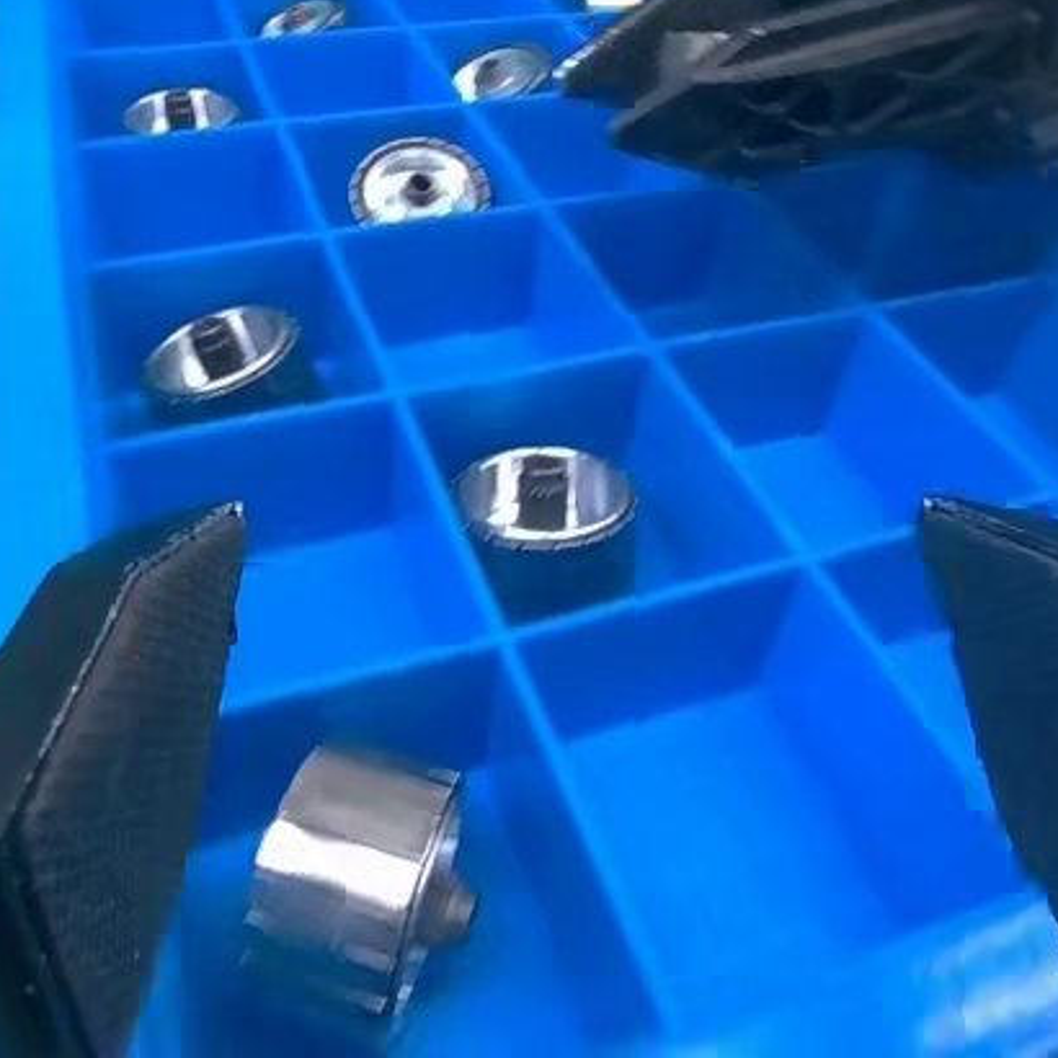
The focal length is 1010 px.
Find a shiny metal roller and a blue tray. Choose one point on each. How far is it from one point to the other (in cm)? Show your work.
Shiny metal roller: pixel (357, 891), depth: about 13.0 cm
Blue tray: pixel (736, 850), depth: about 16.2 cm
Gap in the image plane: about 5.8 cm
Depth gap = 16.2 - 13.0 = 3.2 cm
Distance = sqrt(gap in the image plane^2 + depth gap^2) = sqrt(5.8^2 + 3.2^2) = 6.6 cm
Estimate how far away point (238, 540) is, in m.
0.101
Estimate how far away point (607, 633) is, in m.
0.160
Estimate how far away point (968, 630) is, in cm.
9.4
